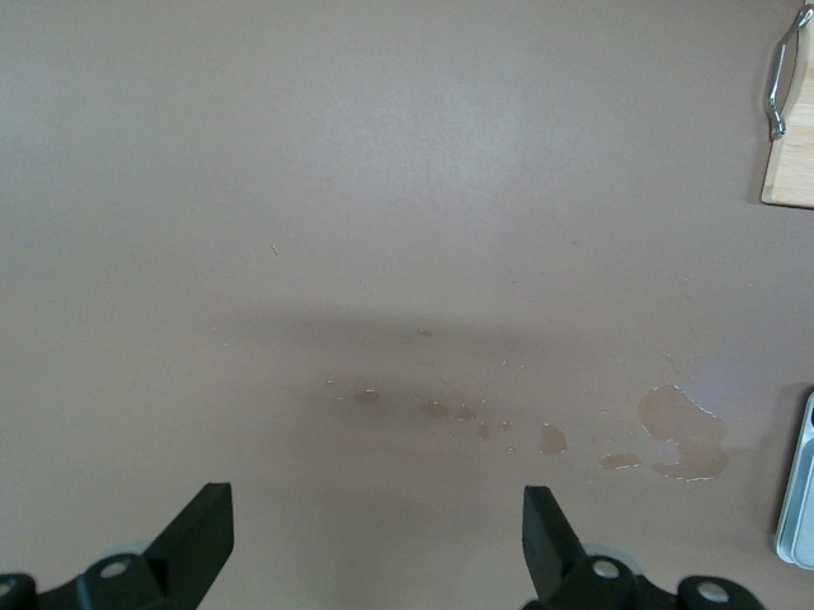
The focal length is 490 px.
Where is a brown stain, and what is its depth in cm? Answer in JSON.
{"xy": [670, 416], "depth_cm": 53.3}
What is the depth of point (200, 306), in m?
0.527
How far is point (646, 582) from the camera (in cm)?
11.1
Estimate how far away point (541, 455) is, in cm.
54.6
